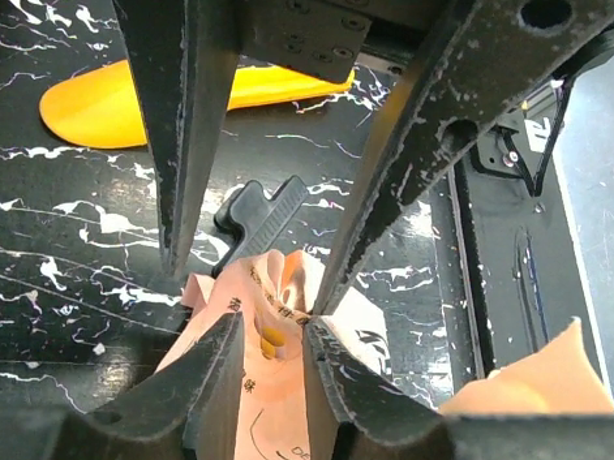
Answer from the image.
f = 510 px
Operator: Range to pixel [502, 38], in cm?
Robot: 9.5 cm
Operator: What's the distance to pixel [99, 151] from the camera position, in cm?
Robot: 33.2 cm
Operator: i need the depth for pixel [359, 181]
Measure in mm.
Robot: 152 mm
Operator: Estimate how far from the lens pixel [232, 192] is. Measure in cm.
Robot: 36.4 cm
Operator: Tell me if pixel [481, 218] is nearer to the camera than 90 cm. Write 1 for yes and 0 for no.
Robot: 1
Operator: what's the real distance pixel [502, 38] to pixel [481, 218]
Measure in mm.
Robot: 386 mm
